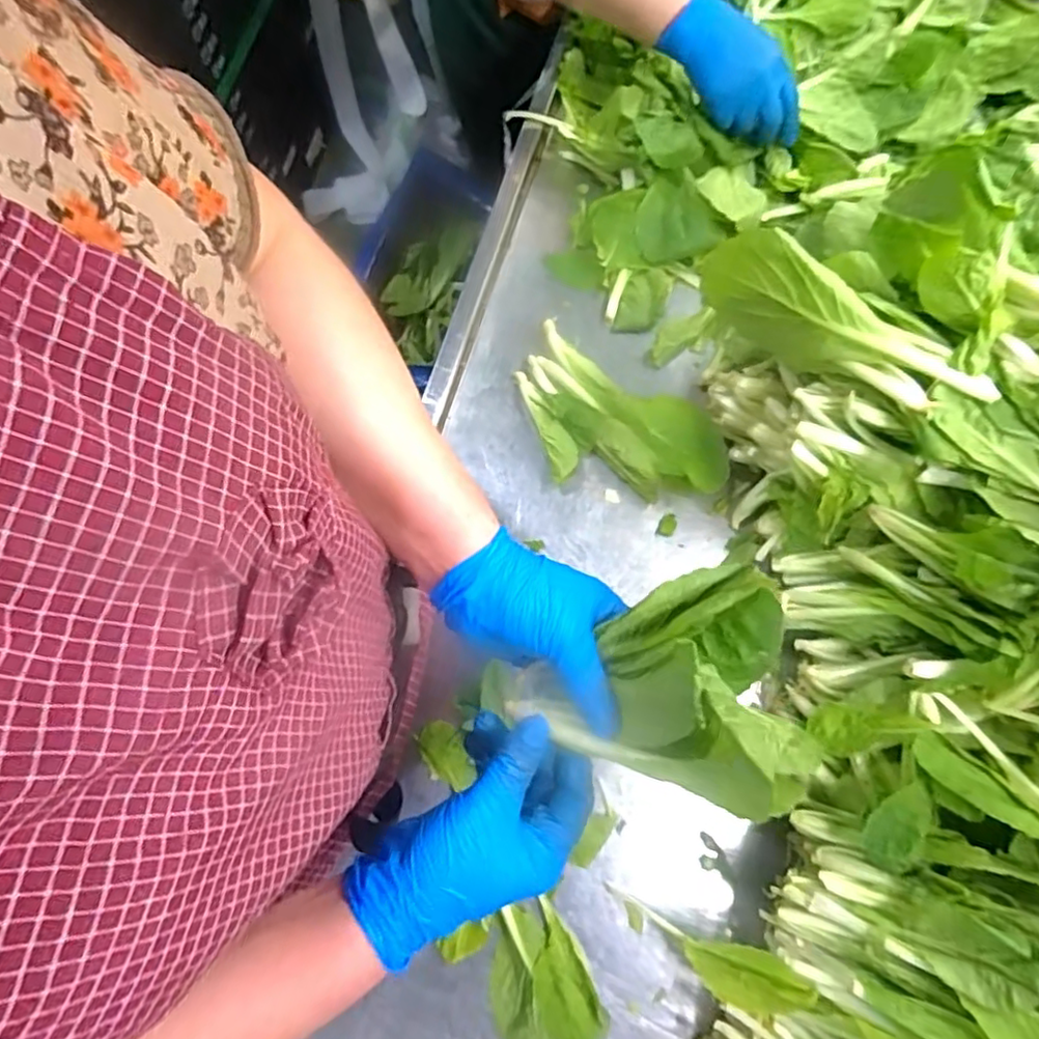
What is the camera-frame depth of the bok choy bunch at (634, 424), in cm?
60.1
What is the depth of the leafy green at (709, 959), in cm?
46.0
